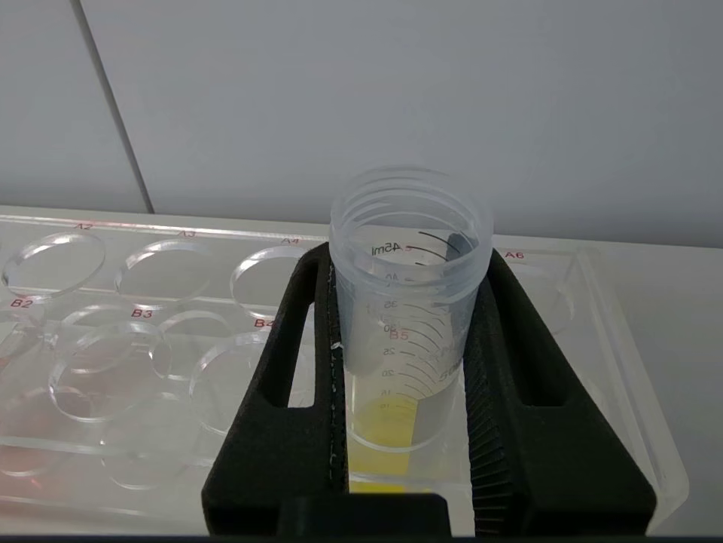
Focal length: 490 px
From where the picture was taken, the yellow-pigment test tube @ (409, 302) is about 4.5 inches away.
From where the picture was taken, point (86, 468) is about 6.9 inches away.
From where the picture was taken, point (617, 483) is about 3.1 inches away.
